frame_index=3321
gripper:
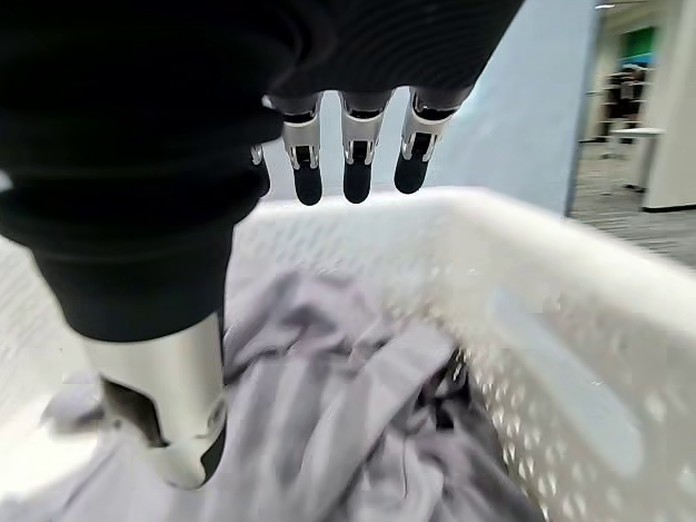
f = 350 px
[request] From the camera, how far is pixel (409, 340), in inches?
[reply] 10.1
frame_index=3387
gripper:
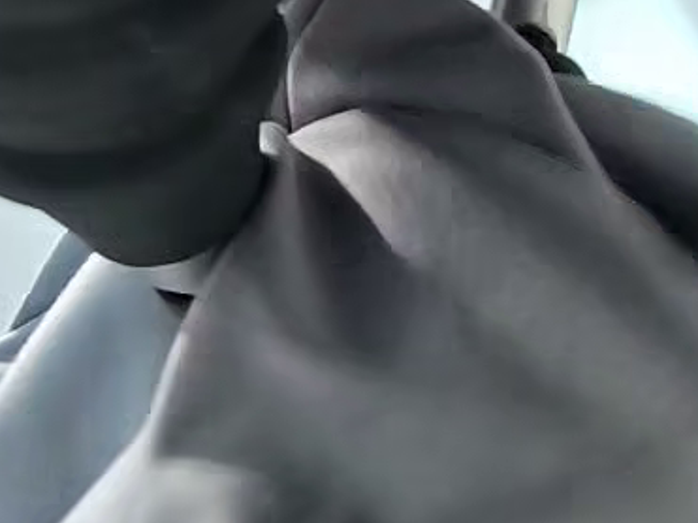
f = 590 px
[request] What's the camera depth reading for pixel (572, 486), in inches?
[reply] 3.2
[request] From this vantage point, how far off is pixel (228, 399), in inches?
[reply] 3.2
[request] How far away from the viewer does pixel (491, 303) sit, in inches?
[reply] 3.3
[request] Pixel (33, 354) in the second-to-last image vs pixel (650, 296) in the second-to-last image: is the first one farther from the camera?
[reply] yes
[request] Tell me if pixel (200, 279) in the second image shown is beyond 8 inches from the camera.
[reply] no
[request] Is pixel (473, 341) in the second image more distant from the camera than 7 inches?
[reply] no
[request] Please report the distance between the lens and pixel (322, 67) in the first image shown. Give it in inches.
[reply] 2.9
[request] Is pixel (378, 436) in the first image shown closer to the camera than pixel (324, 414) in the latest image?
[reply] no
